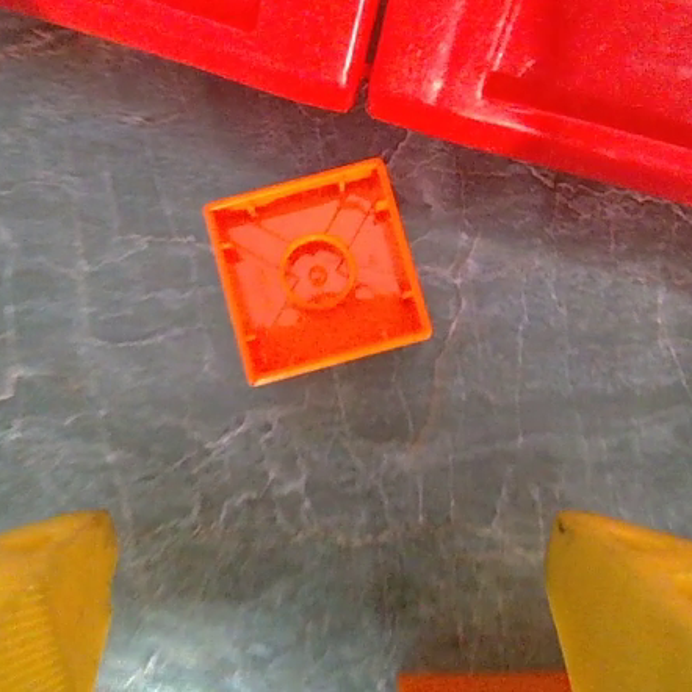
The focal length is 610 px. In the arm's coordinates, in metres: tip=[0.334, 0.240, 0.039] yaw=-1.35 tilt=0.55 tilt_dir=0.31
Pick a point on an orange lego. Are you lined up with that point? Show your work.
Orange lego: pixel (321, 291)
Spot straight below the gripper: (338, 510)
Error right in the image ≈ -0.002 m
Error up in the image ≈ 0.039 m
Image right, in the arm's axes = (cos(yaw), sin(yaw)) = (cos(-1.35), sin(-1.35)) = (0.219, -0.976)
Image up, in the arm's axes = (-sin(yaw), cos(yaw)) = (0.976, 0.219)
Move = error right × image right + error up × image up = -0.002 × (0.219, -0.976) + 0.039 × (0.976, 0.219) = (0.038, 0.010) m
New position = tip + move = (0.334, 0.240) + (0.038, 0.010) = (0.372, 0.250) m
Length of the move = √(0.038² + 0.010²) = 0.039 m
Lined up (within 0.02 m)? 0.039 ≥ 0.02, so no
